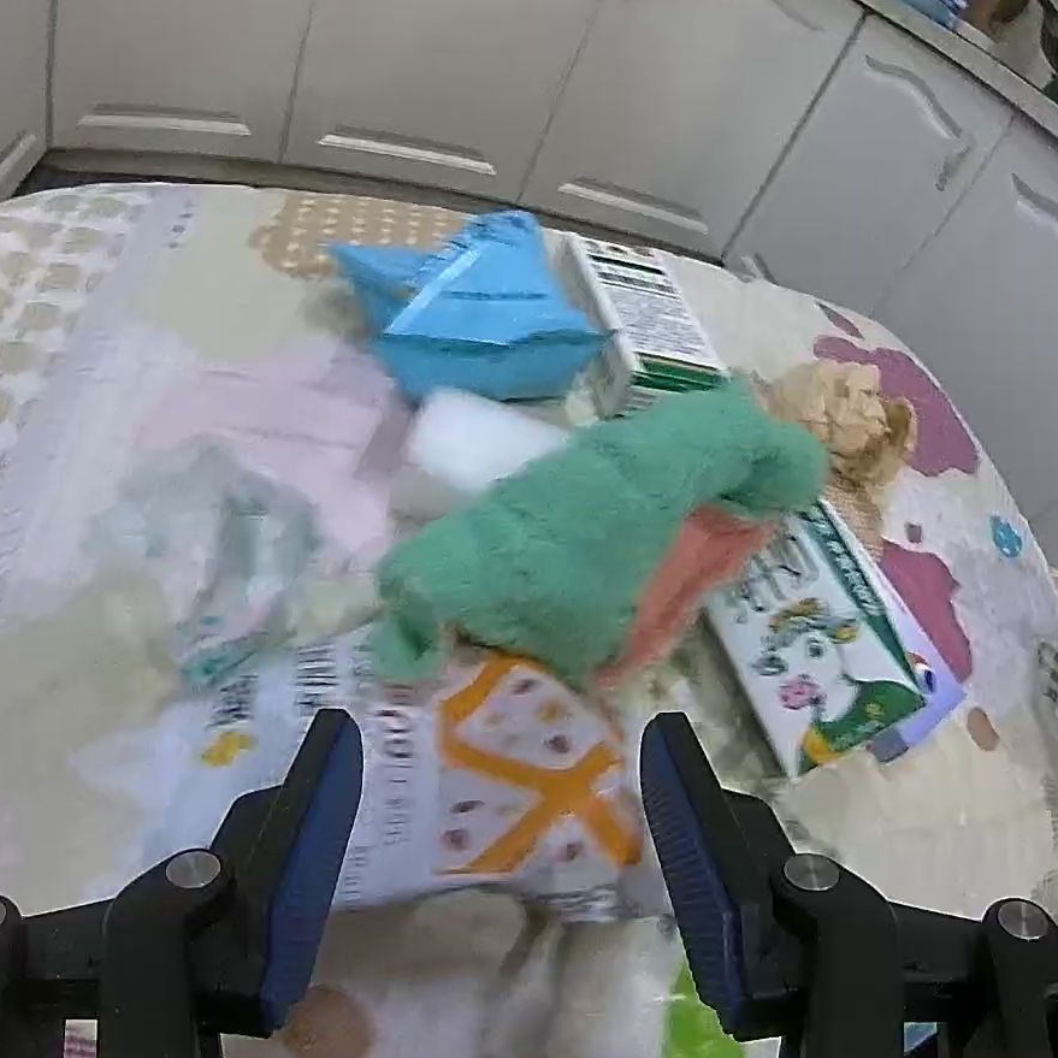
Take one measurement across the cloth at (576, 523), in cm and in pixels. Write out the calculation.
Physical size ≈ 4.9 cm
Edges: (537, 459), (636, 619)
Size in the image = √((636 − 537)² + (619 − 459)²) = 188 px
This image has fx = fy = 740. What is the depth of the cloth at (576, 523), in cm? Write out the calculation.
Depth = focal length × physical size ÷ size in the image = 740 × 4.9 ÷ 188 = 19.3 cm
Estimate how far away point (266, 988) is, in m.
0.063
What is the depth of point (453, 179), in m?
1.256
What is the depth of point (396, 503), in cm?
23.4
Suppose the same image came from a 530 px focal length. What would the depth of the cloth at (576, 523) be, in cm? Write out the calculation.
Depth = focal length × physical size ÷ size in the image = 530 × 4.9 ÷ 188 = 13.8 cm
